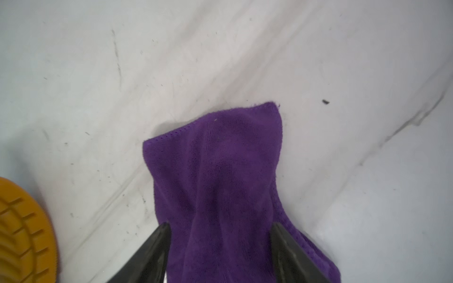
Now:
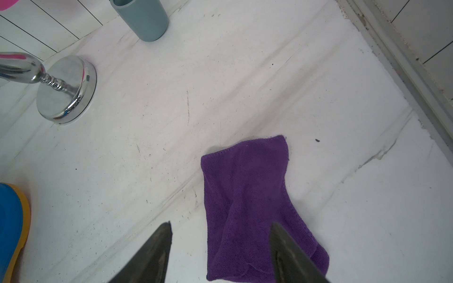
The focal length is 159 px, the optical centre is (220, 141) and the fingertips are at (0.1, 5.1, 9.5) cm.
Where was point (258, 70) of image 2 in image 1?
out of view
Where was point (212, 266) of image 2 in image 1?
out of view
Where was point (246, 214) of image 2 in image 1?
[218, 231]
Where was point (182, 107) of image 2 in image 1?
[107, 60]
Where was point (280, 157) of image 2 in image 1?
[270, 138]
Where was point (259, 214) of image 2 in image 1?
[238, 229]
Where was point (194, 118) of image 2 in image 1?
[129, 78]
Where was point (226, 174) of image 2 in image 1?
[185, 167]
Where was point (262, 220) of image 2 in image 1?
[242, 237]
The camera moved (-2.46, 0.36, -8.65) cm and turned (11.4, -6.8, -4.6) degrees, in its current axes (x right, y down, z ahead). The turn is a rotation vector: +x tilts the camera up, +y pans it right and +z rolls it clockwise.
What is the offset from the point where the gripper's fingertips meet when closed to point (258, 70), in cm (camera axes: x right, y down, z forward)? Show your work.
Match in image 1: out of view, so can't triangulate
Depth ~ 25.7 cm
Right of the camera ~ 6.2 cm
Down from the camera ~ -10.7 cm
From the fingertips = (right, down, depth) - fingertips = (6.2, -10.7, 25.7) - (0.1, 5.1, 9.5) = (6.1, -15.8, 16.2) cm
Between the fingers? no
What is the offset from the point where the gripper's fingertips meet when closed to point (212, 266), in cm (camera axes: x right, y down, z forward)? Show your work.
Match in image 1: out of view, so can't triangulate
Depth ~ 18.9 cm
Right of the camera ~ -1.0 cm
Down from the camera ~ 13.9 cm
From the fingertips = (right, down, depth) - fingertips = (-1.0, 13.9, 18.9) - (0.1, 5.1, 9.5) = (-1.1, 8.8, 9.4) cm
Between the fingers? no
